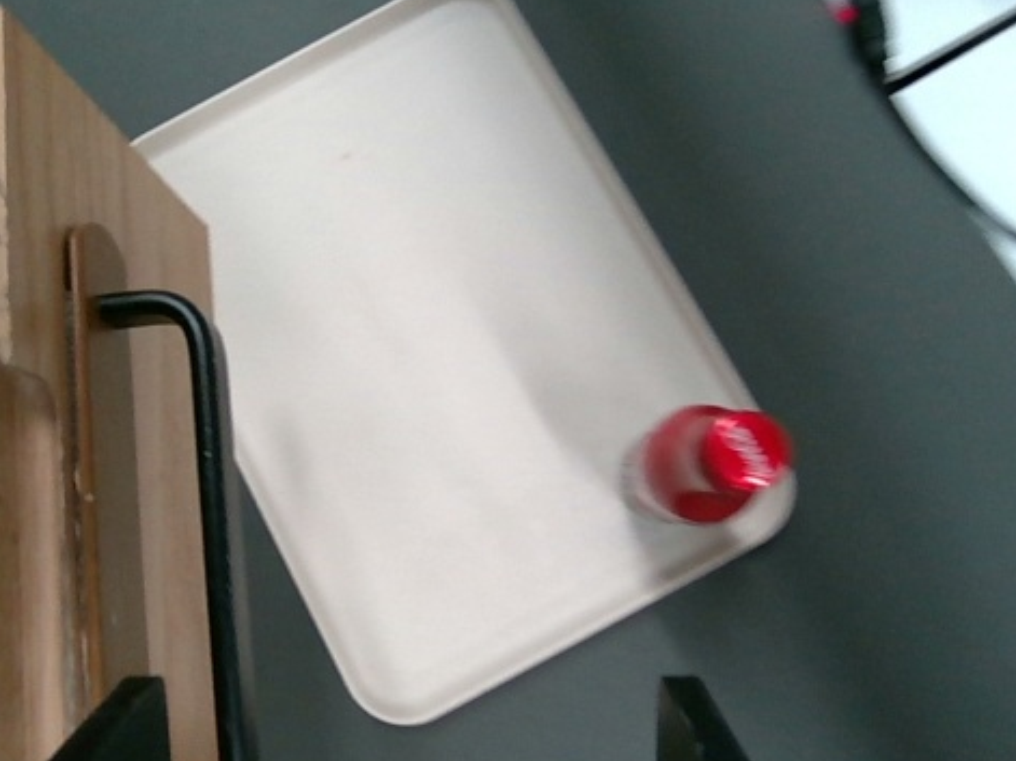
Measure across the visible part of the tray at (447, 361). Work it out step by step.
True size ≈ 38.7 cm
Edge pixels: (293, 54), (601, 627)
Apparent size = √((601 − 293)² + (627 − 54)²) = 651 px
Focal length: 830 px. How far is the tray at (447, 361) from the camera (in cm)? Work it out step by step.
Distance = focal length × true size / apparent size = 830 × 38.7 / 651 = 49.3 cm
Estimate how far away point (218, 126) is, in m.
0.511
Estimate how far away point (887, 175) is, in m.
0.474
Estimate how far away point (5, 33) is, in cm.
16.8
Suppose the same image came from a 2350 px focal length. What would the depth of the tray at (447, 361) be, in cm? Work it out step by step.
Distance = focal length × true size / apparent size = 2350 × 38.7 / 651 = 139.7 cm
